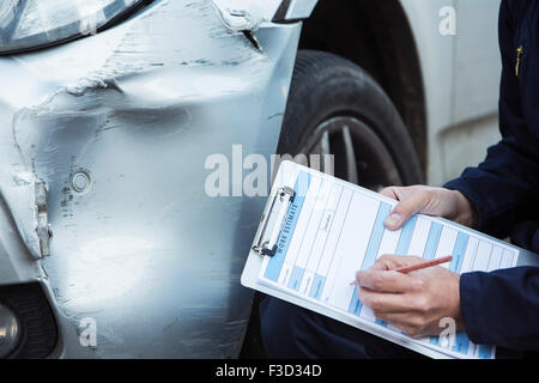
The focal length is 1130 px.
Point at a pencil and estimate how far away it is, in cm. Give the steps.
Pixel: (419, 266)
Edges: (350, 284), (452, 257)
Size in the image = √((452 − 350)² + (284 − 257)²) = 106 px
True size ≈ 12.3 cm
Depth = focal length × true size ÷ size in the image = 1130 × 12.3 ÷ 106 = 131.1 cm
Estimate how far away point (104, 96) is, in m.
1.35
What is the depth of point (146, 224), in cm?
139.0
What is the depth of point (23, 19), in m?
1.36
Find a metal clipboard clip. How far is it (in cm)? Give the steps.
Pixel: (274, 222)
Edges: (261, 255), (288, 187)
Size in the image = √((288 − 261)² + (255 − 187)²) = 73 px
True size ≈ 8.9 cm
Depth = focal length × true size ÷ size in the image = 1130 × 8.9 ÷ 73 = 137.8 cm
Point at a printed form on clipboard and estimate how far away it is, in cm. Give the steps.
Pixel: (352, 243)
Edges: (259, 226), (515, 265)
Size in the image = √((515 − 259)² + (265 − 226)²) = 259 px
True size ≈ 31.8 cm
Depth = focal length × true size ÷ size in the image = 1130 × 31.8 ÷ 259 = 138.7 cm
